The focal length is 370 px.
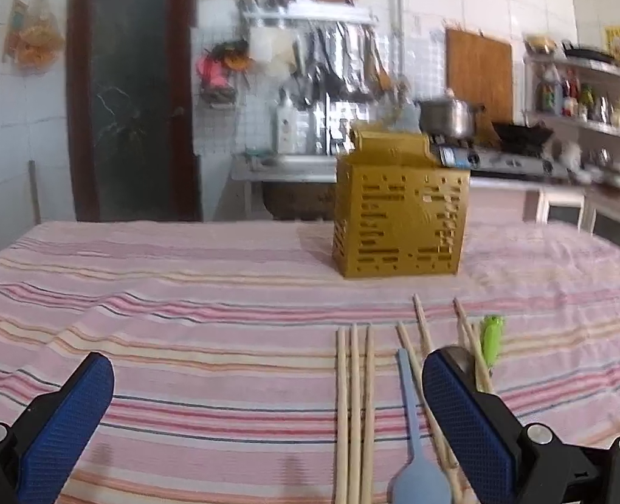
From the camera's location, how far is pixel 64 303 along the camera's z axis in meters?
0.32

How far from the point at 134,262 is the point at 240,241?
155mm

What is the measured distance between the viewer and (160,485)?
0.16 metres

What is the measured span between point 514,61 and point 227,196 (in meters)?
1.75

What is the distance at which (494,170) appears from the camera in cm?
131.2

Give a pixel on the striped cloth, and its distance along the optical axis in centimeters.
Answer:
(157,326), 31.0 centimeters

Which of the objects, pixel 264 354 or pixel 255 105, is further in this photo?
pixel 255 105

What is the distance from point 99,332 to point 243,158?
126.3 centimetres

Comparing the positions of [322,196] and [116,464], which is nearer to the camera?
[116,464]

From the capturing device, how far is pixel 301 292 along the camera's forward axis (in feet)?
1.28

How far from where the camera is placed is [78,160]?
1527mm

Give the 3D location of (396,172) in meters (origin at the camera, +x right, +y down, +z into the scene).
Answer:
(0.096, -0.087, 0.402)

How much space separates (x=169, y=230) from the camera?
0.56 metres

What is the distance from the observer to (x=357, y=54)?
152.7 cm

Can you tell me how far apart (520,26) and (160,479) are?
7.919 feet

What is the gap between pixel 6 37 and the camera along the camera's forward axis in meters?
1.07

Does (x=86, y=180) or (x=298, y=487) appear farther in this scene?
(x=86, y=180)

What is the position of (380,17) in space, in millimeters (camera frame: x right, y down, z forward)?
(363, -1102, 1512)
